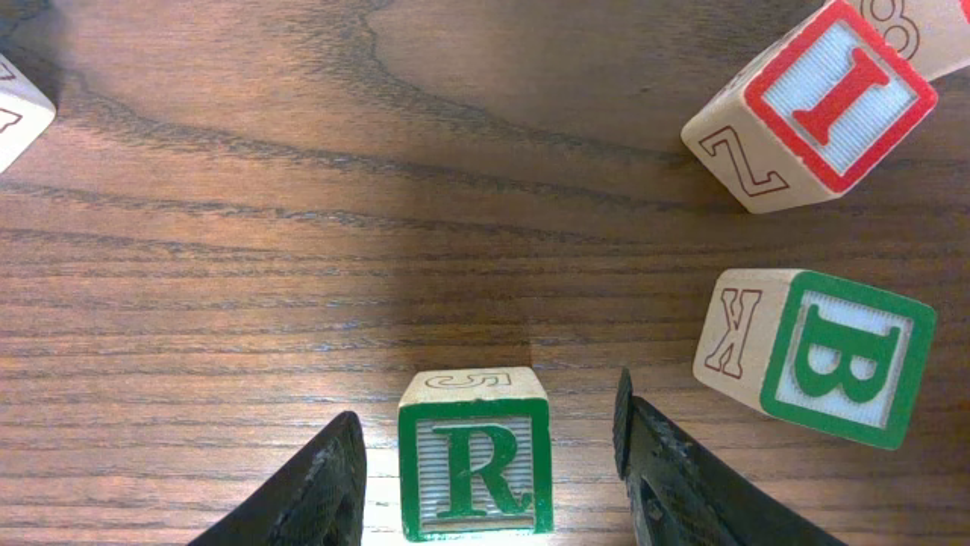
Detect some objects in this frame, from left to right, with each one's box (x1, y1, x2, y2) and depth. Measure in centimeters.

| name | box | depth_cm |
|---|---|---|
| wooden letter block | [399, 367, 553, 541] | 9.6 |
| wooden letter block | [682, 0, 937, 214] | 9.7 |
| wooden letter block | [694, 270, 935, 449] | 9.7 |

